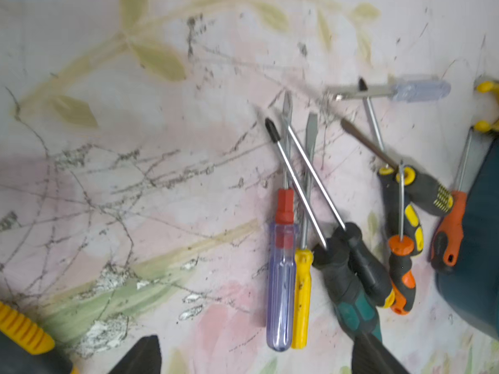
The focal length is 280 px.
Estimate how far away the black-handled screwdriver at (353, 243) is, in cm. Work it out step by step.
True span ≈ 16.2 cm
Opposite edges: (290, 138), (391, 305)
Span in pixels = √((391 − 290)² + (305 − 138)²) = 195 px
Distance from the camera = focal length × true span / span in pixels = 280 × 16.2 / 195 = 23.3 cm
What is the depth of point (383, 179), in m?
0.249
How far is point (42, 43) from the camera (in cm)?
12.9
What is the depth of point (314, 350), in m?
0.240
